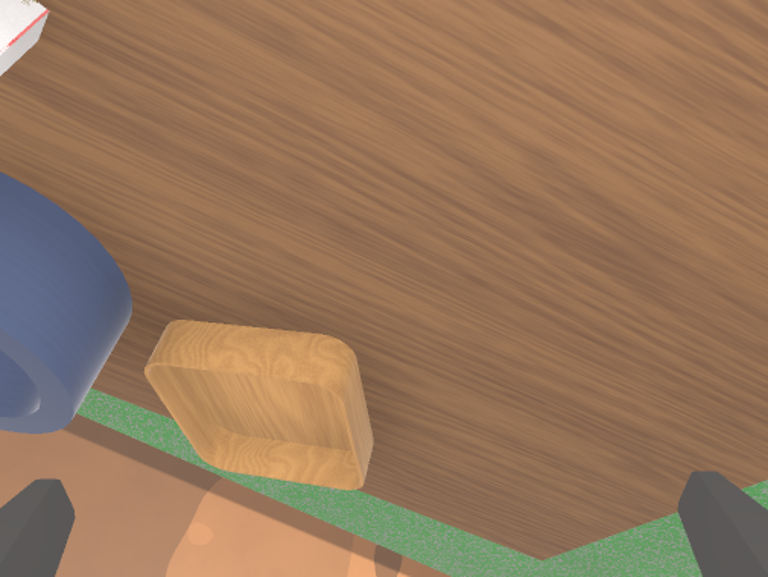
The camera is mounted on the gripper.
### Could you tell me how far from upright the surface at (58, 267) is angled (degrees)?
0°

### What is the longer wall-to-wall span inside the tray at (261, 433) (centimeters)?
8.8 centimeters

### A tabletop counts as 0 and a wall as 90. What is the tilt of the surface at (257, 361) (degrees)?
90°

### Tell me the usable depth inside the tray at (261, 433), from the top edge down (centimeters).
2.0 centimeters

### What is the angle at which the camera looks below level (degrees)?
41°

